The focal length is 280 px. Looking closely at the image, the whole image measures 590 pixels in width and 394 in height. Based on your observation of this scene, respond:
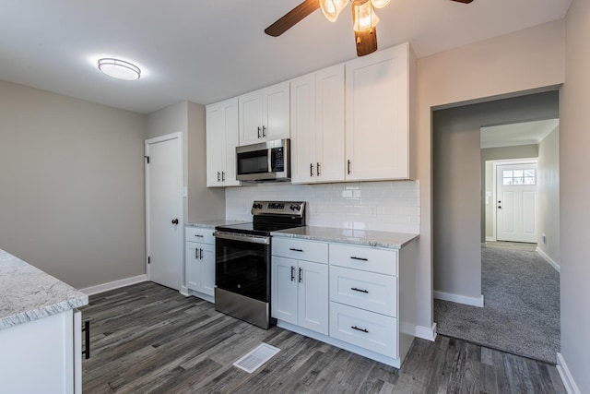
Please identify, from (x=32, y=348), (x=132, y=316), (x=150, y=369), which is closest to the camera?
(x=32, y=348)

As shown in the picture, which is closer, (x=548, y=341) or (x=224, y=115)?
(x=548, y=341)

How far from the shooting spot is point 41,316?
0.87 m

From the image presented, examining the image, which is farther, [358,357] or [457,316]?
[457,316]

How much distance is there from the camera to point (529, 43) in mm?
2008

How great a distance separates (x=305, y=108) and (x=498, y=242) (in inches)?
278

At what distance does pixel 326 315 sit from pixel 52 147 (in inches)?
141

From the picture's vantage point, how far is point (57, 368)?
0.93 m

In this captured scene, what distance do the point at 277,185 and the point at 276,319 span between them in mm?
1490

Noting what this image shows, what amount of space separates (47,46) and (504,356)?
172 inches

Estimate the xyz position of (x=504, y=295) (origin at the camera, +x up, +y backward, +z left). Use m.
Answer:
(-1.22, -3.40, -2.59)

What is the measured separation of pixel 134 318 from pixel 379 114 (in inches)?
122

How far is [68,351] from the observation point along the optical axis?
37.3 inches

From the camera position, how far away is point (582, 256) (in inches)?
62.7

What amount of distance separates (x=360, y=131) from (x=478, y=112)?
5.19 ft

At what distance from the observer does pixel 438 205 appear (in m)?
3.28

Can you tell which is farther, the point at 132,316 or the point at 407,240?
the point at 132,316

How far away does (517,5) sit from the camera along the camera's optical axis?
1.77 metres

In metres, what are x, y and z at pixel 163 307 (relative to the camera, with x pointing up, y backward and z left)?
(-1.25, -3.11, 1.48)

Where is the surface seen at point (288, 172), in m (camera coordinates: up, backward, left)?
(0.26, -2.84, 0.07)

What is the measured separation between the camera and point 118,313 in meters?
2.94

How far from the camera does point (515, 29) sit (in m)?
2.01

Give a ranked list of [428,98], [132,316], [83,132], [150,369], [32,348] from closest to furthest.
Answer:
[32,348] < [150,369] < [428,98] < [132,316] < [83,132]
